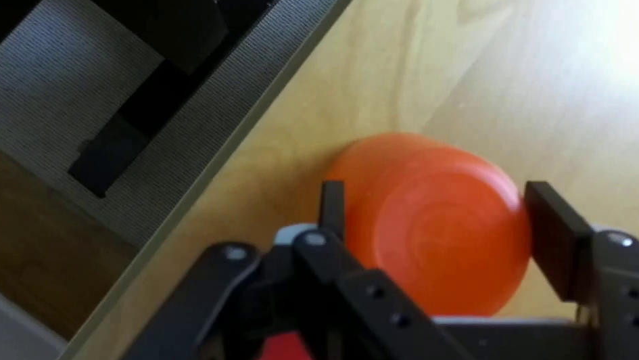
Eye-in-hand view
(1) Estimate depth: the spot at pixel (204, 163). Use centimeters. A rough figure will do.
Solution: 98 cm
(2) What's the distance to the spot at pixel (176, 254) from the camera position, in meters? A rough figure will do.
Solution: 0.24 m
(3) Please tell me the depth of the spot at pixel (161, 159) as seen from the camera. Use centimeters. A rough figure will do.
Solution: 98 cm
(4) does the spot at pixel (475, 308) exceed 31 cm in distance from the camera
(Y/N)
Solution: N
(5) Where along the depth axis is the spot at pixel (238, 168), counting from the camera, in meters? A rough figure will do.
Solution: 0.24 m
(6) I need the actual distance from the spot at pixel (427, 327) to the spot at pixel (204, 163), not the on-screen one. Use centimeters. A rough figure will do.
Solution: 93 cm
